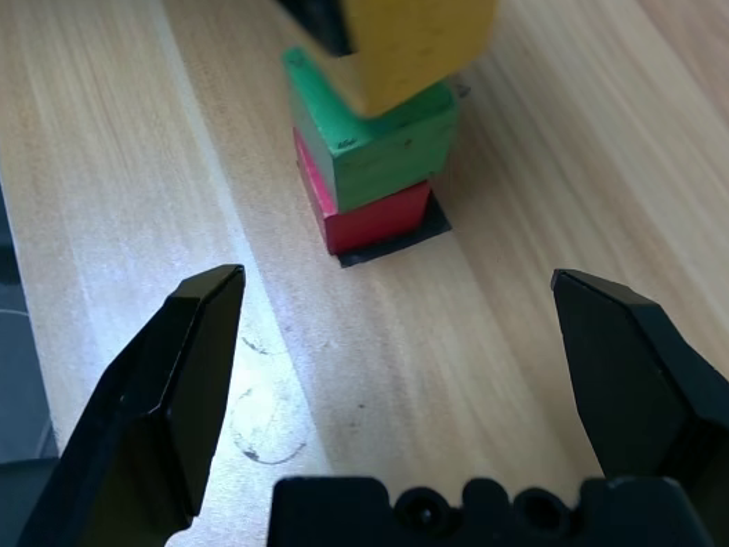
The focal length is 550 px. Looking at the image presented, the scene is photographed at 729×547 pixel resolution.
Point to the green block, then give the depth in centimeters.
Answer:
(374, 144), 14.9 centimeters

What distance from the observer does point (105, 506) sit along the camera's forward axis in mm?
68

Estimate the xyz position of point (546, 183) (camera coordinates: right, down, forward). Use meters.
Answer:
(0.078, -0.039, 0.235)

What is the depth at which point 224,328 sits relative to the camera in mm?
111

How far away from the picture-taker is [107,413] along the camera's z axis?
0.077 meters

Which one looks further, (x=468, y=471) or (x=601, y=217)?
(x=601, y=217)

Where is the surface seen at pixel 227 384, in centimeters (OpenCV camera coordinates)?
(-2.8, 2.3, 11.3)

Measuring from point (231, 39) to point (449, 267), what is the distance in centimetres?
15.0

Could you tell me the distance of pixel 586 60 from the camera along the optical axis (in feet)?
0.839

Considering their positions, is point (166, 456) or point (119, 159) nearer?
point (166, 456)

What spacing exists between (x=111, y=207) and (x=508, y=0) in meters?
0.211

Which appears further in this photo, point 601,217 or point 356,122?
point 601,217

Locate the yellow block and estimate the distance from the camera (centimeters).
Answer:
(407, 6), 11.0 centimeters

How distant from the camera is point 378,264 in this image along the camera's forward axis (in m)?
0.222

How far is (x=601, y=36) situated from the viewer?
0.260 meters

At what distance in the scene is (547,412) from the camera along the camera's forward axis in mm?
204

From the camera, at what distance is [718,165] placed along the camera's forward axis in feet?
0.783

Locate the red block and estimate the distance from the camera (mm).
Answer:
[374, 212], 194 mm

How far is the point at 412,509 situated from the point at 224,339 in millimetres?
61

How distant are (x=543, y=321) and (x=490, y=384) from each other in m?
0.033
